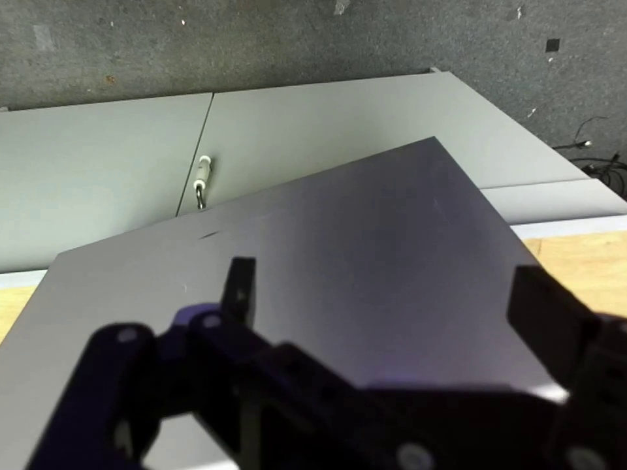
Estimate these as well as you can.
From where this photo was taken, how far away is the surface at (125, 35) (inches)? Approximately 50.0 inches.
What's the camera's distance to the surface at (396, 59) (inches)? Looks like 53.4 inches.
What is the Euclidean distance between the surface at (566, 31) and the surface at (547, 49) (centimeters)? About 6.2 centimeters apart.
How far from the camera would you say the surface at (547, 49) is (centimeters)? That's 138.0 centimeters.
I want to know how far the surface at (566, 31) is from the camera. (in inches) Around 53.5 inches.
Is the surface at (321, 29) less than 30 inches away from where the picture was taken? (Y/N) N
